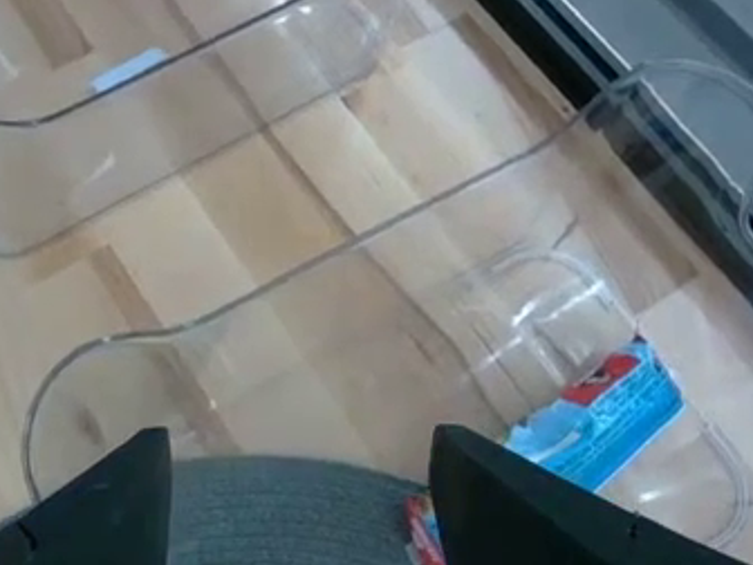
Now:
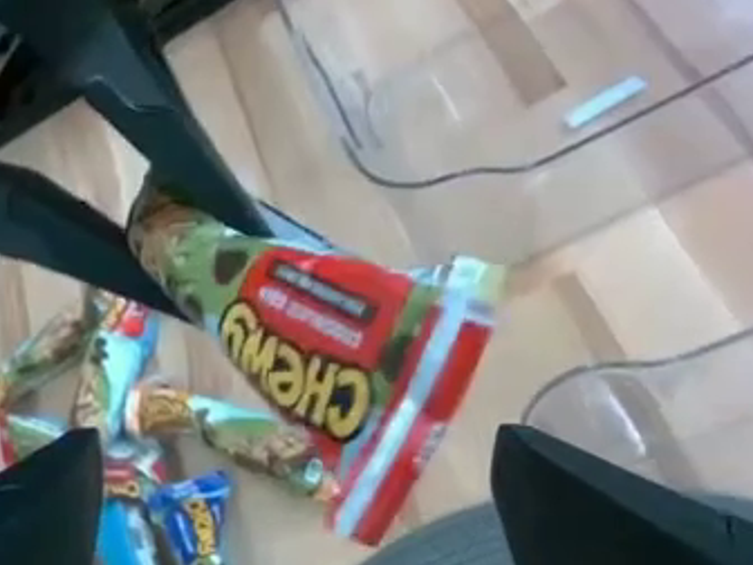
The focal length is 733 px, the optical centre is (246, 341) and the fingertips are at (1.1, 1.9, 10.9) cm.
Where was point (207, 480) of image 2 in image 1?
out of view
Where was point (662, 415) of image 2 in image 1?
[197, 381]
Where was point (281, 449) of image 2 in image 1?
out of view
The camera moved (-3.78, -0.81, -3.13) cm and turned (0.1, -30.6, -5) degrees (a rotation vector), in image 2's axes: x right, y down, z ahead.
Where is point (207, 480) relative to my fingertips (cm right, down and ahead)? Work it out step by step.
In image 1: out of view, so can't triangulate
Depth ≈ 37.0 cm
Right of the camera = (x - centre x) · depth / focal length = (207 - 246) · 37.0 / 733 = -2.0 cm
Down from the camera = (y - centre y) · depth / focal length = (480 - 341) · 37.0 / 733 = 7.0 cm
From the fingertips = (right, down, depth) - fingertips = (-2.0, 7.0, 37.0) - (1.1, 1.9, 10.9) = (-3.1, 5.1, 26.1) cm
Would the fingertips close on that exact spot? no
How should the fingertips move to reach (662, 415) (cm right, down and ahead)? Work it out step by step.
In image 1: (197, 381)
Lens distortion: too large to triangulate
Depth ≈ 30.4 cm
Right of the camera ≈ 17.4 cm
Down from the camera ≈ 3.1 cm
From the fingertips = (right, down, depth) - fingertips = (17.4, 3.1, 30.4) - (1.1, 1.9, 10.9) = (16.3, 1.2, 19.5) cm
Would the fingertips close on that exact spot? no
